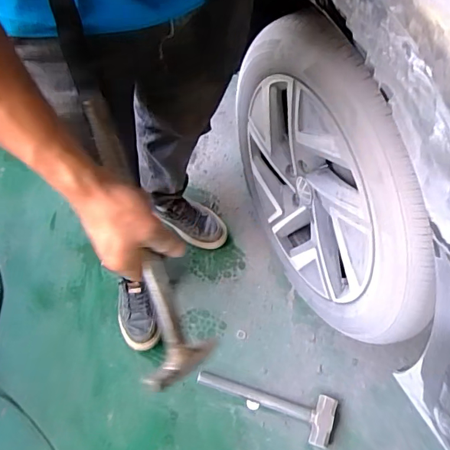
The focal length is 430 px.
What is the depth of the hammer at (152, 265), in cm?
44.3
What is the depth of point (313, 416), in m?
0.971
